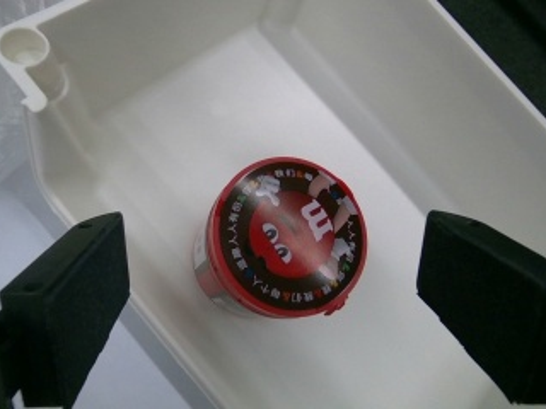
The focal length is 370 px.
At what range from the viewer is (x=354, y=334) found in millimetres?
228

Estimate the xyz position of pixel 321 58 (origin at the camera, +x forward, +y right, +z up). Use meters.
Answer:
(0.269, 0.034, 0.104)

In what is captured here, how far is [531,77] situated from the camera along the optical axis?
1.091 feet

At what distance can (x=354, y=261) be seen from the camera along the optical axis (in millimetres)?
154

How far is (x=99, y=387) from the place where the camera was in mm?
178

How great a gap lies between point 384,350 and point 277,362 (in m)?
0.07

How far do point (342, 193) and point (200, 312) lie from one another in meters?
0.10

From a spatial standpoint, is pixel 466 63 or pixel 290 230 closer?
pixel 290 230

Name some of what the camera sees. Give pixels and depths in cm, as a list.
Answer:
- tub [272, 314]: 14.1 cm
- red lid [280, 237]: 14.5 cm
- white tray [135, 51]: 18.8 cm

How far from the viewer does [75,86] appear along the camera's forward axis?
0.17 metres

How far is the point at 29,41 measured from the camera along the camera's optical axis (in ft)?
0.43

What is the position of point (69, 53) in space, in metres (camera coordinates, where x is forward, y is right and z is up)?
(0.154, -0.089, 0.066)

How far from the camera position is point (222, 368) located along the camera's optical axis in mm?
199

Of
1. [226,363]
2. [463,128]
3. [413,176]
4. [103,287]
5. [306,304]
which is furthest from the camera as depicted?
[413,176]

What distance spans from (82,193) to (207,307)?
92 mm

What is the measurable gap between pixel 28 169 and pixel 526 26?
40.8 cm

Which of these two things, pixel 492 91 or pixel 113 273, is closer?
pixel 113 273

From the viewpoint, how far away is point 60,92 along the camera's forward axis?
15.1 centimetres
